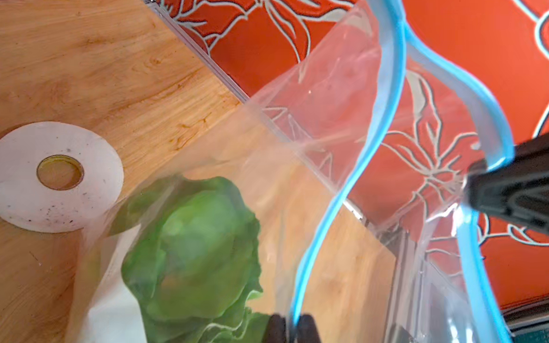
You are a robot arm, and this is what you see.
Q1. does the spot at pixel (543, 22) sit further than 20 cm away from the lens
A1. yep

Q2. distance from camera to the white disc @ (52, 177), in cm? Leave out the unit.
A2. 35.6

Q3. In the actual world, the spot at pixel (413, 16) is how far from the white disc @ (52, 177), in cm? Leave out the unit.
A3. 53.4

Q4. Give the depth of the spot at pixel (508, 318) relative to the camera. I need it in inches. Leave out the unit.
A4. 25.7

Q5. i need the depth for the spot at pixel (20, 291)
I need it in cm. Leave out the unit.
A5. 30.2

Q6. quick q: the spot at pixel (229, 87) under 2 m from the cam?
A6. yep

